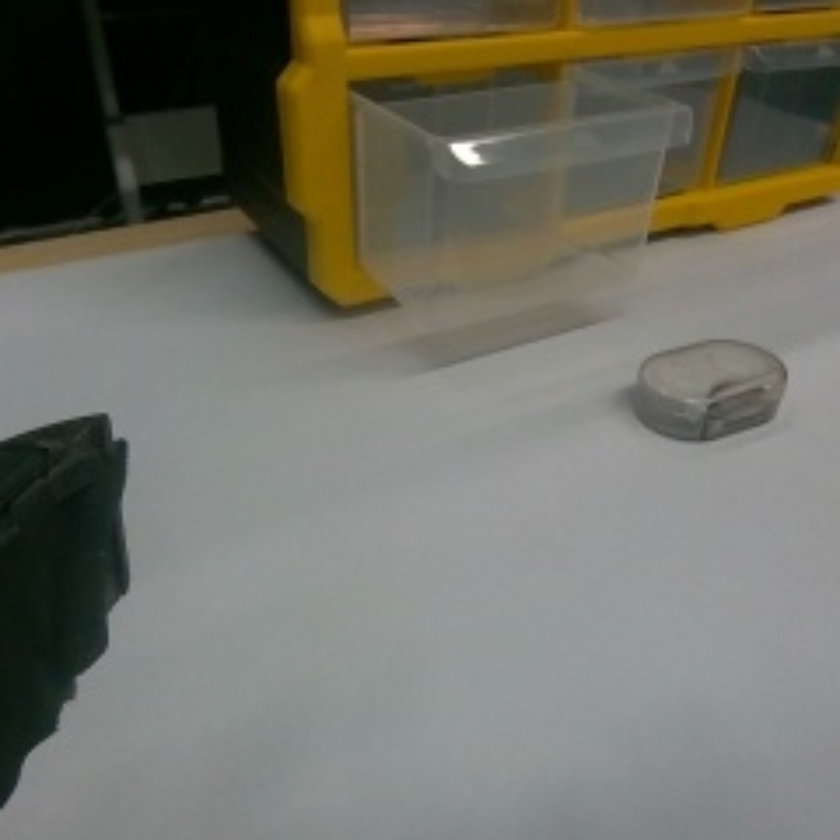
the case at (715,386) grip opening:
61 millimetres
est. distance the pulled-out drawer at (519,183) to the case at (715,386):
110 millimetres
